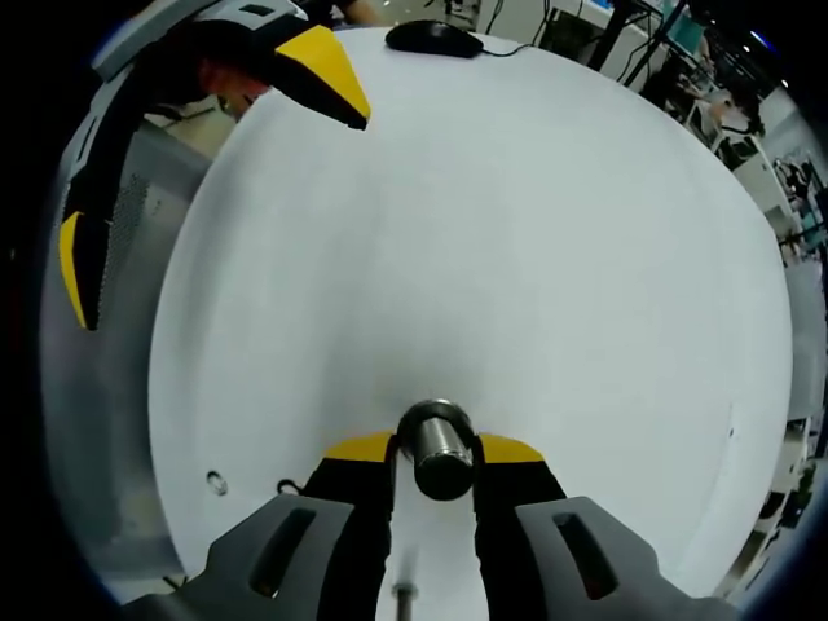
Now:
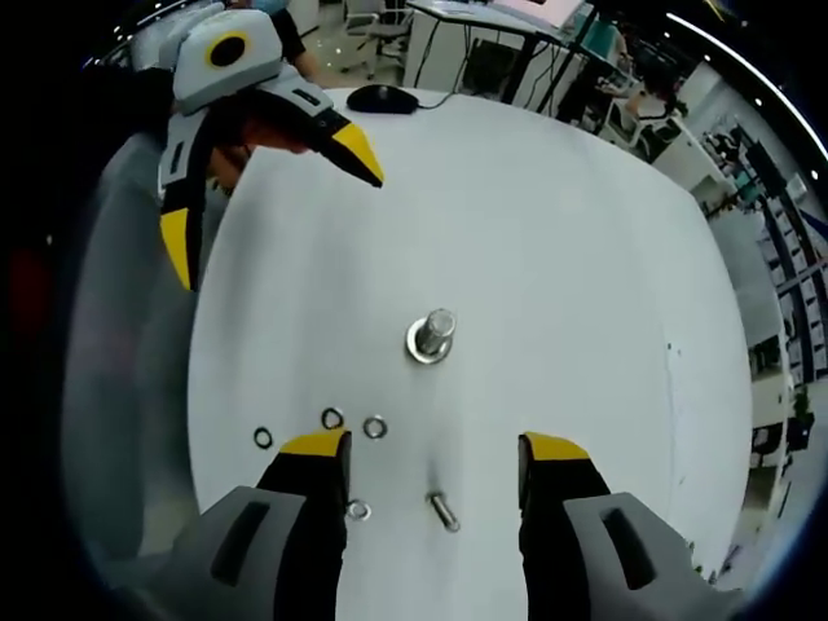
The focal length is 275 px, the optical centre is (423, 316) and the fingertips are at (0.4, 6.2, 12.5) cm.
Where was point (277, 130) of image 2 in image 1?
[230, 66]
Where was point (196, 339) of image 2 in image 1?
[156, 346]
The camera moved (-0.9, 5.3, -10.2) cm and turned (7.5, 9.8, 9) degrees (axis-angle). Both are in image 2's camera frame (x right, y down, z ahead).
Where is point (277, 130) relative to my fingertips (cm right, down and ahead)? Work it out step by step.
In image 1: (230, 66)
Lens distortion: too large to triangulate
Depth by eye ≈ 15.7 cm
Right of the camera ≈ -11.5 cm
Down from the camera ≈ -14.8 cm
Offset = (right, down, depth) - fingertips = (-11.5, -14.8, 15.7) - (0.4, 6.2, 12.5) = (-11.9, -21.0, 3.2) cm
Would closing now pinch that exact spot? no
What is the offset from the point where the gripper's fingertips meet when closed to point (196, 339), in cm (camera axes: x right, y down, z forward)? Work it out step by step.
In image 1: (156, 346)
Lens distortion: too large to triangulate
Depth by eye ≈ 19.5 cm
Right of the camera ≈ -21.7 cm
Down from the camera ≈ 2.2 cm
Offset = (right, down, depth) - fingertips = (-21.7, 2.2, 19.5) - (0.4, 6.2, 12.5) = (-22.1, -4.0, 7.0) cm
Would closing now pinch that exact spot? no
